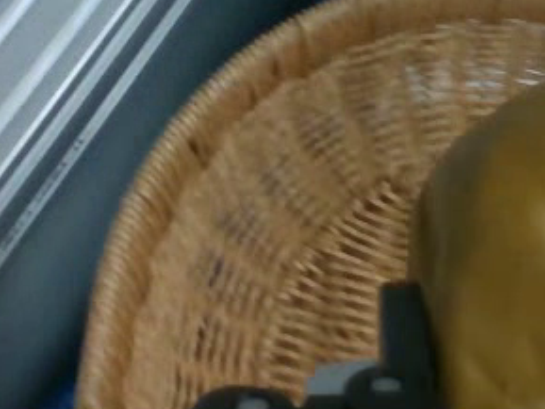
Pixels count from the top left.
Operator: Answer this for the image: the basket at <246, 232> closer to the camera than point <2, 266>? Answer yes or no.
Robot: yes
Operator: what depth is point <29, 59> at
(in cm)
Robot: about 55 centimeters
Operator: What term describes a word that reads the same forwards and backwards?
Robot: A palindrome
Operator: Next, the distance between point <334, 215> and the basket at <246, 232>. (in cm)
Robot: about 4 centimeters
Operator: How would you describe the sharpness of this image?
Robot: The image is rather soft and blurry throughout.
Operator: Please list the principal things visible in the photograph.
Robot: Wicker basket, smooth yellowish-brown object, dark gripper parts, striped metallic surface
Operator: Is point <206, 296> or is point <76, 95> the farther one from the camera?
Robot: point <76, 95>
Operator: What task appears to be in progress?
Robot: Possibly moving an object into or out of a basket
